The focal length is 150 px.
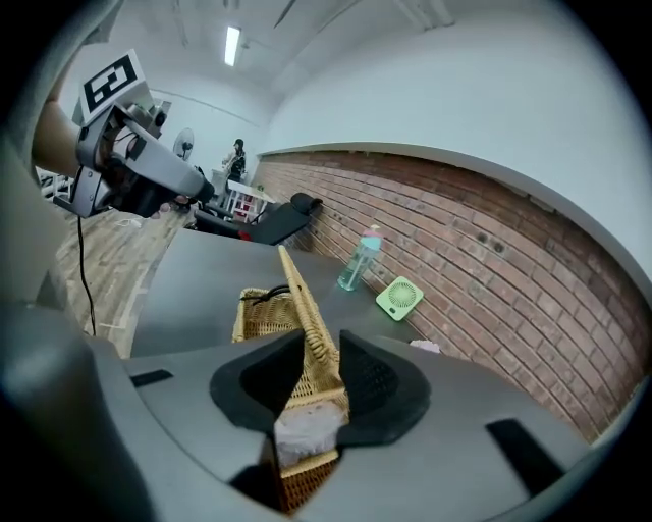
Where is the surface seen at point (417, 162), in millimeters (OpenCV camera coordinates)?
(469, -487, 645)

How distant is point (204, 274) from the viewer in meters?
0.331

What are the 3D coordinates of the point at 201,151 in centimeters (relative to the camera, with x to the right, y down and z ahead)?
(-301.6, -258.5, 267.6)

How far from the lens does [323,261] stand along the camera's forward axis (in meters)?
0.789

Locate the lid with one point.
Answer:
(300, 306)

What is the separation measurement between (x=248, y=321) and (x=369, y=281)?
65.1 cm

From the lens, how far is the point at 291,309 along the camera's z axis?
27.5cm

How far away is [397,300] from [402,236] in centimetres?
30.1

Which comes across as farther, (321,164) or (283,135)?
(283,135)

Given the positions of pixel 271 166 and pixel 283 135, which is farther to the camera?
pixel 271 166

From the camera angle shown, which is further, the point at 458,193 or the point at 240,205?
the point at 240,205

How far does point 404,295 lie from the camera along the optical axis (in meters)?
0.592

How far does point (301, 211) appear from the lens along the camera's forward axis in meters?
1.109

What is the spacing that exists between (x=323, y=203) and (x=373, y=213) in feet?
1.601

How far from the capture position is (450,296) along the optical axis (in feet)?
1.622

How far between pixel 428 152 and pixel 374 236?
46.5 cm

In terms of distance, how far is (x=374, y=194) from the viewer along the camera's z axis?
32.74 inches

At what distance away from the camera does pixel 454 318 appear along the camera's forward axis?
0.467 metres
